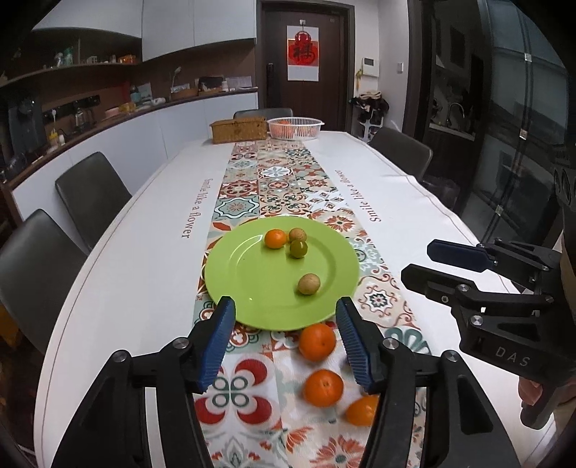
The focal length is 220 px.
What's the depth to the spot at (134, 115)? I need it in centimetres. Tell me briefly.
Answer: Around 109.9 centimeters.
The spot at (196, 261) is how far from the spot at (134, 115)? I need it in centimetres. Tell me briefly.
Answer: ~152.5 centimeters
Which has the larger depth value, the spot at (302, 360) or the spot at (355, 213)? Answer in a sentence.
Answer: The spot at (355, 213) is the farther one.
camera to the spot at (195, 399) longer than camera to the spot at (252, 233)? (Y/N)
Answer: N
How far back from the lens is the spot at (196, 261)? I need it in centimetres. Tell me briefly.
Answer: Somewhere near 33.6 centimeters.
